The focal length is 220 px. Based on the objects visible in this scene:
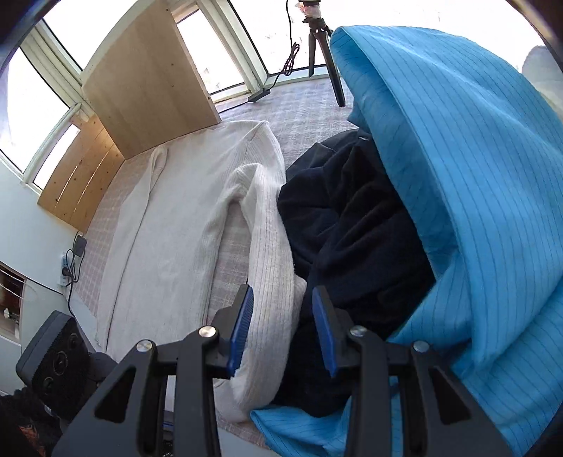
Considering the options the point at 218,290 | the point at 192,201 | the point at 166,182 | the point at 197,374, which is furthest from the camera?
the point at 166,182

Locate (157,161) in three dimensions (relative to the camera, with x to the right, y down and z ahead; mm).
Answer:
(-301, -179, 448)

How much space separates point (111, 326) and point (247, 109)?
581 mm

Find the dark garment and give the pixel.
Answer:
[352, 224]

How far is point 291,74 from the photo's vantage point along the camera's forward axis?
449mm

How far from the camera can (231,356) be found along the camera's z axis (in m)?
0.065

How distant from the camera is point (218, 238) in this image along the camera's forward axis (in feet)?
0.990

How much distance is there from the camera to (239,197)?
1.022ft

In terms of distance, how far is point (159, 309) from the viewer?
0.932 feet

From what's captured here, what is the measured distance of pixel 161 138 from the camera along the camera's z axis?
561 millimetres

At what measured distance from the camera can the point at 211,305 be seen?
256mm

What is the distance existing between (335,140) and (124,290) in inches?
17.73

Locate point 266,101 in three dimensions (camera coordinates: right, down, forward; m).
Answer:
(-0.035, -0.318, 0.450)

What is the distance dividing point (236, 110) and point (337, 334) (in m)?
0.555

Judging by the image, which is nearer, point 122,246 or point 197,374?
point 197,374

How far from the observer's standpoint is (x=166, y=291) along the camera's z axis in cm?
29.3

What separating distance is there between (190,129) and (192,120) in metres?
0.033

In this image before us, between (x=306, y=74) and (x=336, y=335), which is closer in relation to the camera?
(x=336, y=335)
